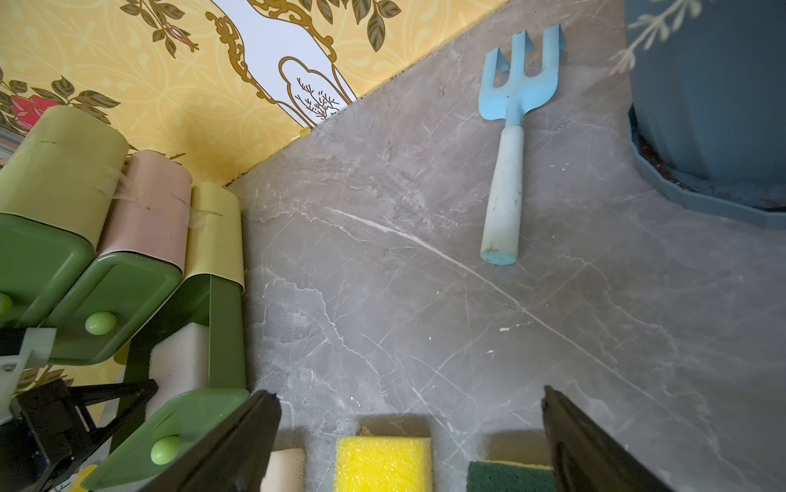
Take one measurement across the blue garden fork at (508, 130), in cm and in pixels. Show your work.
Physical size ~ 19.5 cm
Edge pixels: (483, 259), (528, 36)
Apparent size = sqrt((528 - 483)**2 + (259 - 36)**2) = 227 px
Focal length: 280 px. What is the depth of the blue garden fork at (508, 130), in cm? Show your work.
Distance from the camera = focal length * physical size / apparent size = 280 * 19.5 / 227 = 24.1 cm
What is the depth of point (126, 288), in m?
0.298
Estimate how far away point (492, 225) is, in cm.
20.3
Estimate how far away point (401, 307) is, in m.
0.246
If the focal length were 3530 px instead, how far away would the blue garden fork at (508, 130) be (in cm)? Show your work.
Distance from the camera = focal length * physical size / apparent size = 3530 * 19.5 / 227 = 303.2 cm
